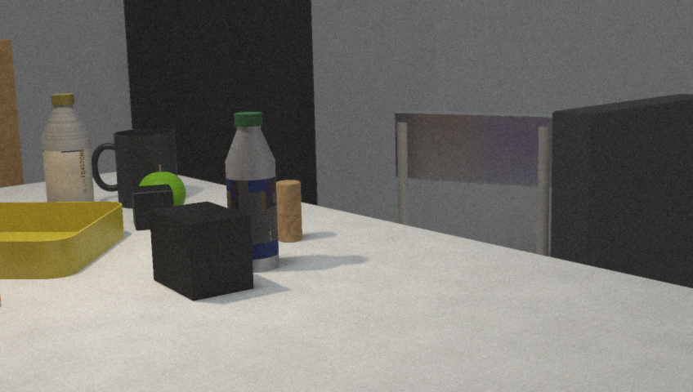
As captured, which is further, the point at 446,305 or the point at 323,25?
the point at 323,25

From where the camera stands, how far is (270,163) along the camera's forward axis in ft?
3.456

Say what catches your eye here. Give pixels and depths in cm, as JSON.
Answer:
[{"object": "cylinder", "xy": [289, 211], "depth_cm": 118.9}, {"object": "mug", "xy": [136, 159], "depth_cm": 141.4}]

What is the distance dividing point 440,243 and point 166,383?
497mm

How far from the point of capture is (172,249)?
991 mm

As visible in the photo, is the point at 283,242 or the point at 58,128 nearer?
the point at 283,242

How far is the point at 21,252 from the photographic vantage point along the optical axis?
1.056 m

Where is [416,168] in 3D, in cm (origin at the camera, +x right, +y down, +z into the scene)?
(18.4, -7.2, 255.0)

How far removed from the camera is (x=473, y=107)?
14.667 feet

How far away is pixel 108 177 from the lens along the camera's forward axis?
5.609 ft

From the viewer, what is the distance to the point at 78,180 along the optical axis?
1.288 meters

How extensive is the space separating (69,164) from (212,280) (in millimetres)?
404

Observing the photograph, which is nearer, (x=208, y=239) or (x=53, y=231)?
(x=208, y=239)

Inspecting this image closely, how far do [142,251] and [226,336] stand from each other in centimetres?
35.0

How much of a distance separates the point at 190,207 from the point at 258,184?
0.076 metres

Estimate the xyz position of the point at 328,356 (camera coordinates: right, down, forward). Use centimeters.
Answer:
(-1.5, 13.3, 80.2)

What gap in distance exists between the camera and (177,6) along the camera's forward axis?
2637 mm

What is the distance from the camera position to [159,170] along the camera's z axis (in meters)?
1.364
